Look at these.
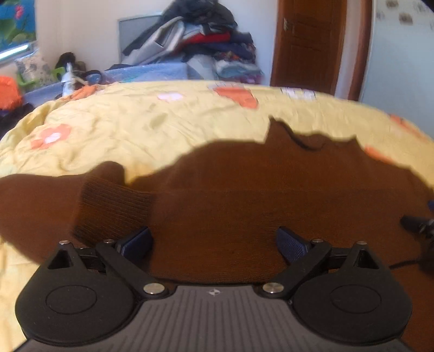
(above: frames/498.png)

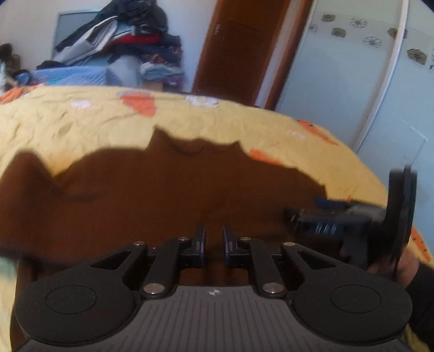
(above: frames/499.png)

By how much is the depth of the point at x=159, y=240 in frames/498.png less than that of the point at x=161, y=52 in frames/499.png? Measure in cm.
133.3

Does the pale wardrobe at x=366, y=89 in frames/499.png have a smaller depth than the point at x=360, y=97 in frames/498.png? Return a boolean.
True

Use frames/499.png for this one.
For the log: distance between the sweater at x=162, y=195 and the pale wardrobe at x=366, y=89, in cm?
102.8

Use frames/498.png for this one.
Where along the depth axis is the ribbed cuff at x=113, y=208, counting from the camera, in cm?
15.3

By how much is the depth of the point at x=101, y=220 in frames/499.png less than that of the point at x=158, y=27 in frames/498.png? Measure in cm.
111.5

